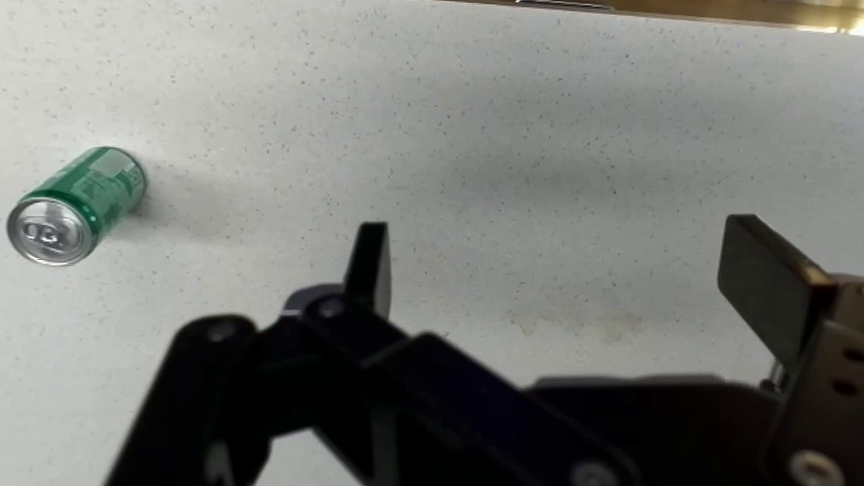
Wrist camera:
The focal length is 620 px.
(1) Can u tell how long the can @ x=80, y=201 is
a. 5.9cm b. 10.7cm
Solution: b
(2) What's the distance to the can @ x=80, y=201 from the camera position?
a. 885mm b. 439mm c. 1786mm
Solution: b
